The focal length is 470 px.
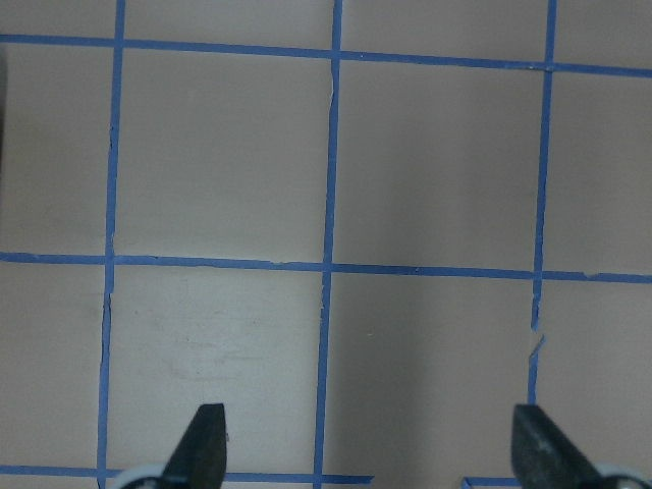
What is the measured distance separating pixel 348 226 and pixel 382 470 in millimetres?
277

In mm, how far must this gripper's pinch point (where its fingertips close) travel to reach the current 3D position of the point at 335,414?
392

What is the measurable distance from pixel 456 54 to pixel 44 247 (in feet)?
1.653

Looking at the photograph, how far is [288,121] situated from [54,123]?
0.255 metres

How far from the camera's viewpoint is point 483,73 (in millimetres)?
534

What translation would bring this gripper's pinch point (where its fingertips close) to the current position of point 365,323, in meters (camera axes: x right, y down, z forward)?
(0.029, 0.029, 0.370)

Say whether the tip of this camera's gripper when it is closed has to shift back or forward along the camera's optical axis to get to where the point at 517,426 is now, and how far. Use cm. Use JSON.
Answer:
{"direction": "back", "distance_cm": 1.9}

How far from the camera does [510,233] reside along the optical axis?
21.12 inches

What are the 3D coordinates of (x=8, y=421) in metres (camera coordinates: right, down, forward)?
(-0.350, 0.191, 0.513)

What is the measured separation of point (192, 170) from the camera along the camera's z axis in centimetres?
52.1

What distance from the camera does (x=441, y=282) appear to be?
21.01 inches

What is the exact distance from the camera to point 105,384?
1.700 ft

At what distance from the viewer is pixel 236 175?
20.58 inches

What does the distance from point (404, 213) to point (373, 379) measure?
0.624 feet

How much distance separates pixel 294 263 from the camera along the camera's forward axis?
1.727 ft

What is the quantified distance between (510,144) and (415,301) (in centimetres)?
20.9

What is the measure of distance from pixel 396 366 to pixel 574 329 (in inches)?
8.20

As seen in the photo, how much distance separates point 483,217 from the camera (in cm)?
53.5

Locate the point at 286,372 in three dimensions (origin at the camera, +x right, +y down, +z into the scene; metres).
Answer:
(-0.047, 0.140, 0.527)

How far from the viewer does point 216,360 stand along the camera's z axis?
52.3 centimetres

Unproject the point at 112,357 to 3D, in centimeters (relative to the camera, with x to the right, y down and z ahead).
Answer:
(-23.7, 12.1, 51.8)

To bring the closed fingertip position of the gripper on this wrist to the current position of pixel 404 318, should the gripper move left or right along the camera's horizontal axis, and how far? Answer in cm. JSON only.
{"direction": "right", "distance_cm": 7.4}
